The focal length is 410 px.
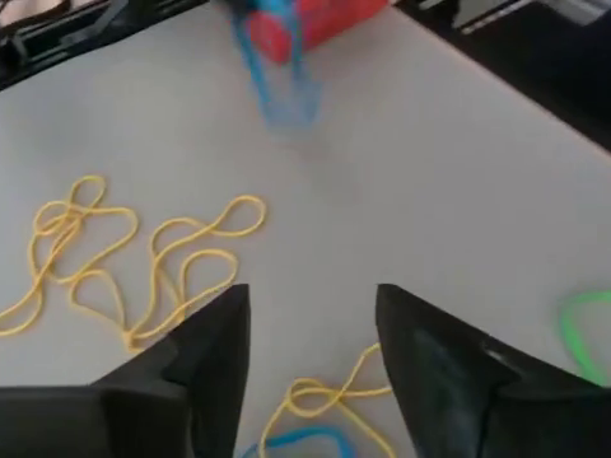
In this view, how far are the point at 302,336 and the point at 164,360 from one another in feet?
0.608

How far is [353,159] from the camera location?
31.2 cm

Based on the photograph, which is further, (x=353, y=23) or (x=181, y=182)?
(x=353, y=23)

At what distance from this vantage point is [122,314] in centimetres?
25.2

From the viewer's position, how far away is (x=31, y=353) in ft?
0.795

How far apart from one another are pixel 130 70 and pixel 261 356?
0.988ft

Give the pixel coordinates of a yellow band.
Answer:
(327, 393)

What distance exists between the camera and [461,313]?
0.813 ft

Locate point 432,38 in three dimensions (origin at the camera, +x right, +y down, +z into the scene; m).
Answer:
(0.114, -0.173, 0.383)

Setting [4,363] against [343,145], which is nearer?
[4,363]

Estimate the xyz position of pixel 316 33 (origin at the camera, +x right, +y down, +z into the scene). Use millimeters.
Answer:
(9, -175, 370)

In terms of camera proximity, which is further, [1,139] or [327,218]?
[1,139]

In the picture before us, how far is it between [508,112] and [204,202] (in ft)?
0.800

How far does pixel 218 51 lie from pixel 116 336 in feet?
0.908

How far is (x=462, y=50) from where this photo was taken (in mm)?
372

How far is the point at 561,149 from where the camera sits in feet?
1.015

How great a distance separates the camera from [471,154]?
1.019ft

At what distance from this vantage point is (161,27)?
16.17 inches
